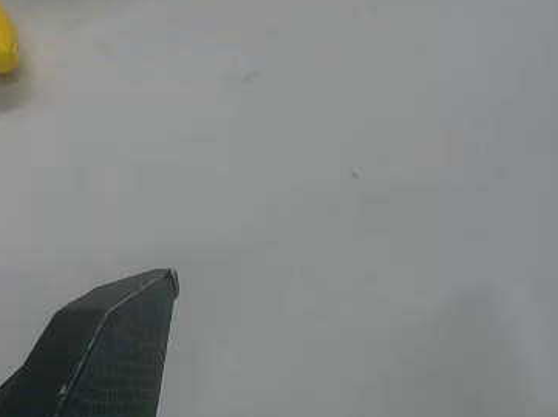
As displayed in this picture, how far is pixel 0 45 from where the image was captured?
193 millimetres

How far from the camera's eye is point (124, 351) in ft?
0.255

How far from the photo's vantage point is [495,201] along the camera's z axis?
0.146m

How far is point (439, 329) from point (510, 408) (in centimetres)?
2.1

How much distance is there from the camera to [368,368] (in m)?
0.126

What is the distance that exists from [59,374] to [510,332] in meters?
0.096

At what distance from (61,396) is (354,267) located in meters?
0.088

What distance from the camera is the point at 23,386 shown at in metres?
0.064

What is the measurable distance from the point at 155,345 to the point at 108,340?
20 millimetres

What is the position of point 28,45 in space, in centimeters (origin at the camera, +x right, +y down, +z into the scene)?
(-8.1, -5.3, 20.4)

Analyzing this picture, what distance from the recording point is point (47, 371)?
65 millimetres

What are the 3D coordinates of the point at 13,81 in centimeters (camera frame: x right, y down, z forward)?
(-8.2, -3.9, 19.6)

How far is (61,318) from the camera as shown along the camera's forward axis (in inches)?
2.90

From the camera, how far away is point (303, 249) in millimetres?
145

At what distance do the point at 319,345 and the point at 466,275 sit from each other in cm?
3.7

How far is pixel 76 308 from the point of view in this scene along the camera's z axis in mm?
76

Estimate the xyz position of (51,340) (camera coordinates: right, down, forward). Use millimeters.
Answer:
(-26, 15, 70)
